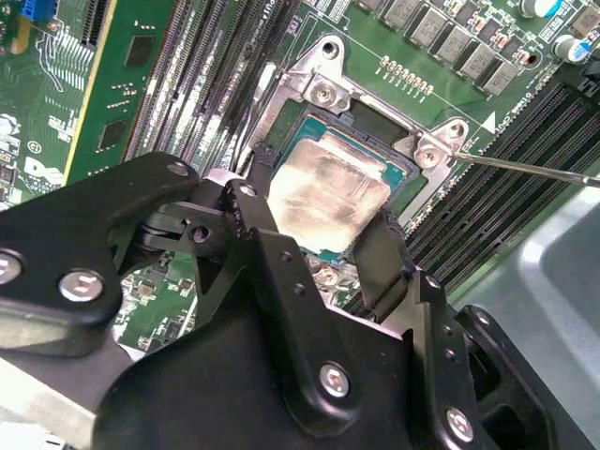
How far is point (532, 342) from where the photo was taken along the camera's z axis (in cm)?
14.6

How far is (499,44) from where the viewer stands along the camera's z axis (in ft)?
0.40

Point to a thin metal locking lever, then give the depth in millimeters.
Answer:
(525,167), 110 millimeters

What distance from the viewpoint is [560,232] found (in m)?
0.16

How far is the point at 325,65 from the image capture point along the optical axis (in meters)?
0.12

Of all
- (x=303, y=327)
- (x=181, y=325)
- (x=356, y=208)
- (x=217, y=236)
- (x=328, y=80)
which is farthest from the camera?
(x=181, y=325)

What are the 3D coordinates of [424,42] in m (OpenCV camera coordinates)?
(0.040, -0.057, 0.117)

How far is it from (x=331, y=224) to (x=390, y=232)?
0.96 inches

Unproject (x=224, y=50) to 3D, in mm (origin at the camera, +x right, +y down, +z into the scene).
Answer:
(-25, -58, 124)

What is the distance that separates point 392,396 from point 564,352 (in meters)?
0.10

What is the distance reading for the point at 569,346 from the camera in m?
0.13

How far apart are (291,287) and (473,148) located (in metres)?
0.10

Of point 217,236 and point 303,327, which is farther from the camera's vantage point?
point 217,236

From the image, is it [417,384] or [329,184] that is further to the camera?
[329,184]

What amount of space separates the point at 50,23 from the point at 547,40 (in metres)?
0.16

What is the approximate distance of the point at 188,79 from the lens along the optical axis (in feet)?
0.42

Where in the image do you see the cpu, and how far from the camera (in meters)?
[322,187], 0.141 meters

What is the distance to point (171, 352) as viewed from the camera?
6.1cm

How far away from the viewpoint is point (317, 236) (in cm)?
15.3
